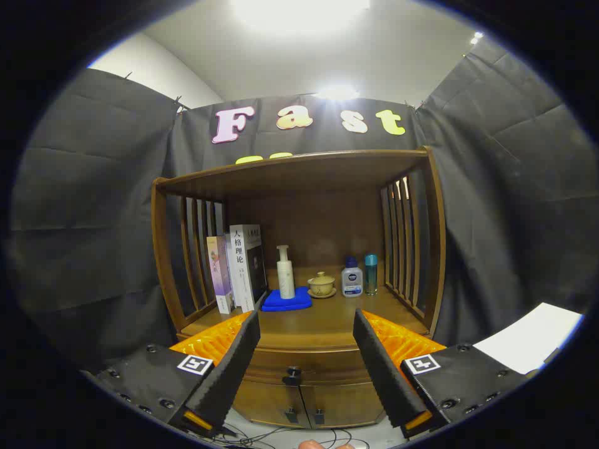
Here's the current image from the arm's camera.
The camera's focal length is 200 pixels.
How far does the surface at 188,236 lie from the point of view of this shot? Report lengths in centimeters. No need to be exact.
=> Roughly 50cm from the viewpoint.
So how far away from us is the surface at 225,177 in this picture? Report lengths in centimeters. No need to be exact.
=> It's about 39cm away.
Can you tell me which is farther away, the surface at 480,253 or the surface at 324,306?
=> The surface at 480,253 is the farther one.
Find the real distance, not the image one, between the surface at 455,266 and the surface at 225,177. Report lengths in centimeters. No need to be exact.
=> Estimated: 104cm.
How far away from the viewer does the surface at 468,231 sit? Report lengths in centimeters. No need to be exact.
=> The surface at 468,231 sits about 73cm away.
